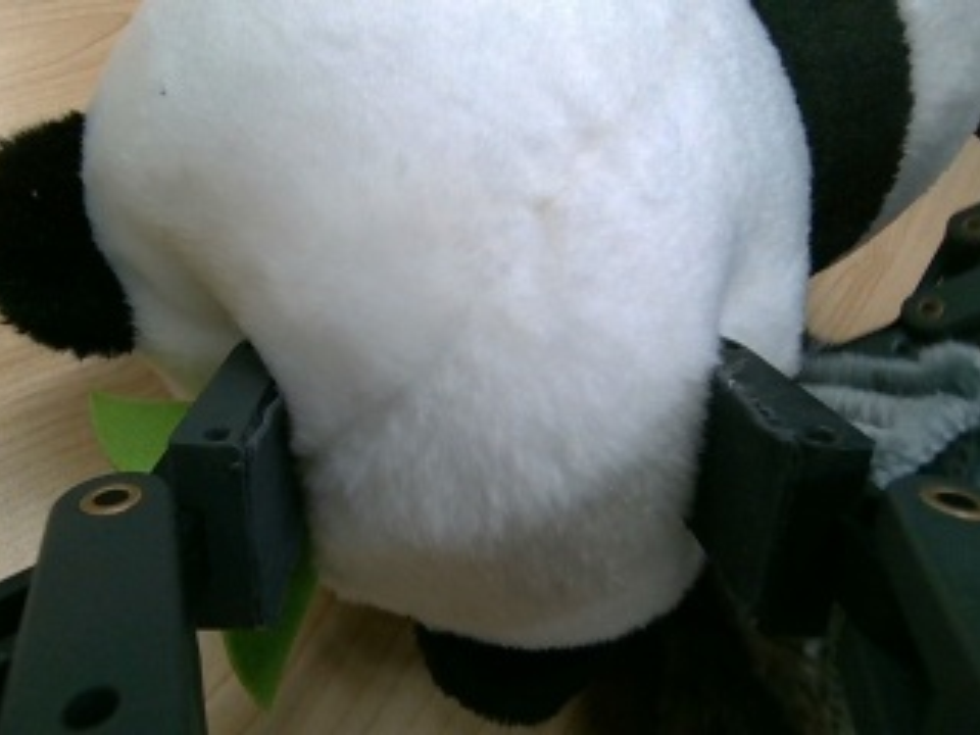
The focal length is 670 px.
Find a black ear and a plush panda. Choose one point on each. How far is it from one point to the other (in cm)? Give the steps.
Black ear: pixel (53, 286), depth: about 10.2 cm
Plush panda: pixel (482, 200), depth: about 7.5 cm
Offset in the image plane: about 6.4 cm
Depth offset = 10.2 - 7.5 = 2.7 cm
Straight-line distance = sqrt(offset in the image plane^2 + depth offset^2) = sqrt(6.4^2 + 2.7^2) = 6.9 cm
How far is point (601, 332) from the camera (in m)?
0.08
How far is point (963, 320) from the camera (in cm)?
13.9
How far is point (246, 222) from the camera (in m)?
0.08
